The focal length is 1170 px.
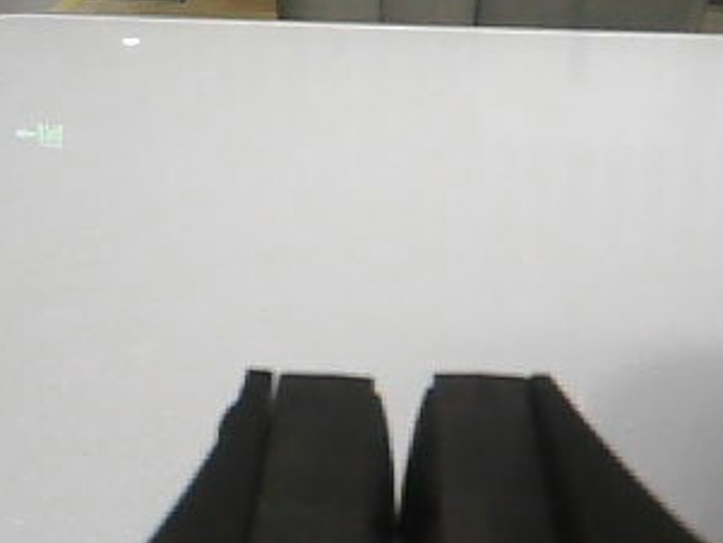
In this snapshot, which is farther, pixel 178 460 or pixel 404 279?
pixel 404 279

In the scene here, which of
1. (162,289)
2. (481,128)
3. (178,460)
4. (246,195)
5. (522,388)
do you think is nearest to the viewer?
(522,388)

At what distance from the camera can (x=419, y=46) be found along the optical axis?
0.84 metres

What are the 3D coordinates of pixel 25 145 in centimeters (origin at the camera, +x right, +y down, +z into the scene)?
(-18.8, -7.1, 66.5)

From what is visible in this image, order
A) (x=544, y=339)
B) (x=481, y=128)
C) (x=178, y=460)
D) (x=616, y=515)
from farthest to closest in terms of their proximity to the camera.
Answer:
(x=481, y=128), (x=544, y=339), (x=178, y=460), (x=616, y=515)

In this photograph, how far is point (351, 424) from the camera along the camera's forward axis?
0.10m

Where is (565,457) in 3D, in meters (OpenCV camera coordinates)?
(0.016, 0.015, 0.095)

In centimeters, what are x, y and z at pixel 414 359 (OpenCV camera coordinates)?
(2.1, 3.5, 47.4)

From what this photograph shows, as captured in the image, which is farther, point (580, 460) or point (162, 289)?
point (162, 289)

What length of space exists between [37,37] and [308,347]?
0.46 m

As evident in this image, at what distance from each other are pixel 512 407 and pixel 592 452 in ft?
0.03

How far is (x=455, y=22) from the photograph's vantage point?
52.99 inches

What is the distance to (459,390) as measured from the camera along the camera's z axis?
0.11 m

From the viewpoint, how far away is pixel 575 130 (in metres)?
0.70

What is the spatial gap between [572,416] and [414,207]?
1.648 feet

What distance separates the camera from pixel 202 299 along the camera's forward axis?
0.52m

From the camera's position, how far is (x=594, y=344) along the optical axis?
482 millimetres

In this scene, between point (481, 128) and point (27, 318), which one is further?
point (481, 128)

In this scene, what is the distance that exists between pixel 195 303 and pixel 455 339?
0.373 ft

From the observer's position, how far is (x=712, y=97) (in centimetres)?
75.4

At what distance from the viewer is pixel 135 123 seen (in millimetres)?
697

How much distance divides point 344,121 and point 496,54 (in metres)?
0.17

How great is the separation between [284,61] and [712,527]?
1.652 feet
